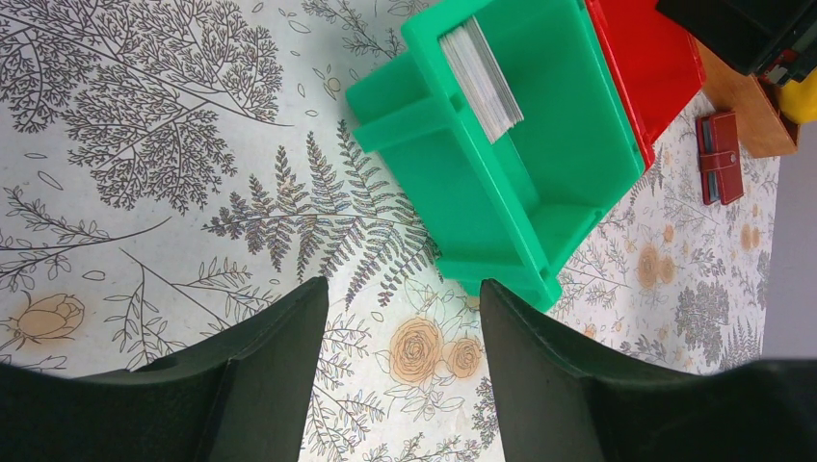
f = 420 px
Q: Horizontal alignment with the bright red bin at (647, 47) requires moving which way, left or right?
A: right
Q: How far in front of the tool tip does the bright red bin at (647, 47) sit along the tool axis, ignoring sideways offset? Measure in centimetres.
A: 24.2 centimetres
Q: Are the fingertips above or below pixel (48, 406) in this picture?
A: above
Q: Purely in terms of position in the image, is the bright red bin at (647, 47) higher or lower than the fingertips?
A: higher
